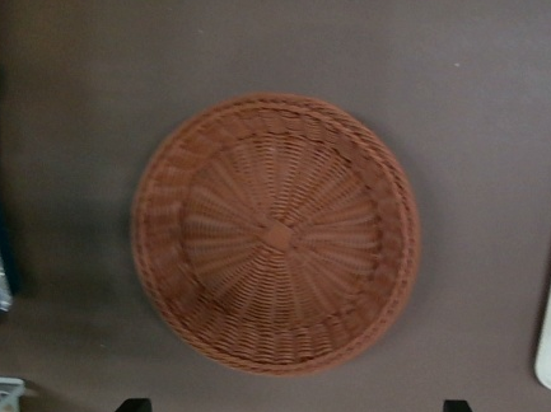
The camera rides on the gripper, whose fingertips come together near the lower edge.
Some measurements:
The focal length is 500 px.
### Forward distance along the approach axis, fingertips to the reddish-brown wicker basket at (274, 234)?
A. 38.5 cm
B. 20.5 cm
A.

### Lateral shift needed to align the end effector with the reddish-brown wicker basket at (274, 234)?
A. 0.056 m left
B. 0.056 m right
A.

